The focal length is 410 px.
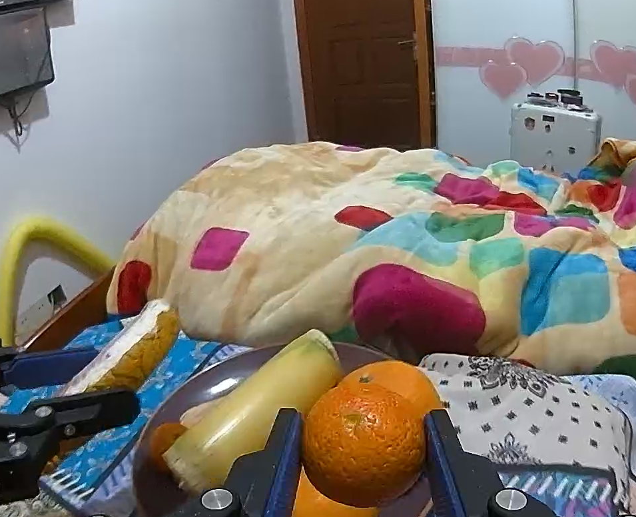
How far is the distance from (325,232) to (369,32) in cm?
221.7

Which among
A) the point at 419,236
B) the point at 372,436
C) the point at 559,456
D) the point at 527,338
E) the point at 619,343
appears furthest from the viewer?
the point at 419,236

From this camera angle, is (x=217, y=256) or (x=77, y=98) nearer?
(x=217, y=256)

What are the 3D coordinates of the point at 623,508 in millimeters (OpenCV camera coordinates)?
(170, 133, 150)

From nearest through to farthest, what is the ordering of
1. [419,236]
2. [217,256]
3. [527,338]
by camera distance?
1. [527,338]
2. [419,236]
3. [217,256]

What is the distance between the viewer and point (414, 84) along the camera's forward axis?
232.7 centimetres

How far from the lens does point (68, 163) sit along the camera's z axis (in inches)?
48.57

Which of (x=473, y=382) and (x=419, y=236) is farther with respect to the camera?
(x=419, y=236)

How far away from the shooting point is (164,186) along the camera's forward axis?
5.614 feet

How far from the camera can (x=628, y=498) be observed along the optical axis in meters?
0.159

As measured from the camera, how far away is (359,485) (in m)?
0.088

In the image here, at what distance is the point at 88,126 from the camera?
1.292 meters

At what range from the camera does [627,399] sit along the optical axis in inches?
12.41

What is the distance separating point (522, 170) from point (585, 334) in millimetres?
607

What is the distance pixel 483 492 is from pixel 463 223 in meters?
0.608

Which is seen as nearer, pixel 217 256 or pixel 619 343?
pixel 619 343

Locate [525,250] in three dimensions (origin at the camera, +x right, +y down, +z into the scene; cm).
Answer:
(26.1, -1.6, 47.8)

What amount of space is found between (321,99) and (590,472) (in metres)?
2.736

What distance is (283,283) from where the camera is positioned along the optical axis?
541 mm

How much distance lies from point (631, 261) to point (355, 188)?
508 millimetres

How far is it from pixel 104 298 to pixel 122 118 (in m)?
1.011

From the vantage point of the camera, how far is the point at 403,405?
3.98 inches

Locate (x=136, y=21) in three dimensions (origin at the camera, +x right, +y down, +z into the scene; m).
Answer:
(-0.770, -1.013, 1.398)
